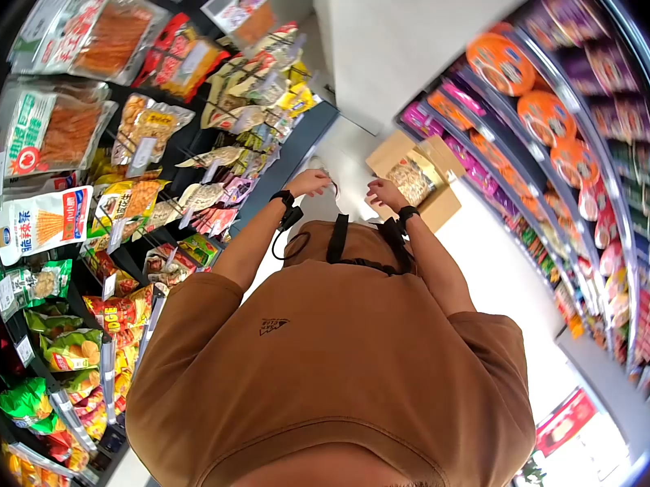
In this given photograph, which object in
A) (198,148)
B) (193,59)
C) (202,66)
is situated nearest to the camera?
(193,59)

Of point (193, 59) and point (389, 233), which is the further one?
point (389, 233)

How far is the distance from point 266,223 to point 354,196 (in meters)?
1.07

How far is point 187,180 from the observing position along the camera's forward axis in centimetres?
101.1

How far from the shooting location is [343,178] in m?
1.44

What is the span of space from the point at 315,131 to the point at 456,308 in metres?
1.23

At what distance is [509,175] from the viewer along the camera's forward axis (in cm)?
87.6

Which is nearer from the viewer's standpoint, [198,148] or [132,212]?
[132,212]

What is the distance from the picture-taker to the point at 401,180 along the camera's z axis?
3.672 ft

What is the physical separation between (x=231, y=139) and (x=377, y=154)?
63.2 centimetres

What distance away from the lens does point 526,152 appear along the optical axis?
67.6cm

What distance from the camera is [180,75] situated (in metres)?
0.29

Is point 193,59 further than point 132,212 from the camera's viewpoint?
No

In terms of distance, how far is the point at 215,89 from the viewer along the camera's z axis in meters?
0.59

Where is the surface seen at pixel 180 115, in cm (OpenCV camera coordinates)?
(-35.7, -31.7, 49.0)

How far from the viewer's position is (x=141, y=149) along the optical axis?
0.32 metres

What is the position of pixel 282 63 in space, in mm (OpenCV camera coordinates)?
(-140, -610, 683)

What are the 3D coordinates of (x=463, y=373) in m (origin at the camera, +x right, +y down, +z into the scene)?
(0.140, 0.131, 0.200)

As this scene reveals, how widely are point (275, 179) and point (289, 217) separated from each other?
767 mm

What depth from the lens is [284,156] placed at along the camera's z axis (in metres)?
1.31

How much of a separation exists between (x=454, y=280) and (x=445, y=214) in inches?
31.49

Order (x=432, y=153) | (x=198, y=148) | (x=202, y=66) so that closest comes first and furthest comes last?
(x=202, y=66) → (x=198, y=148) → (x=432, y=153)

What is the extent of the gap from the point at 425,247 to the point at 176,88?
69.5 cm
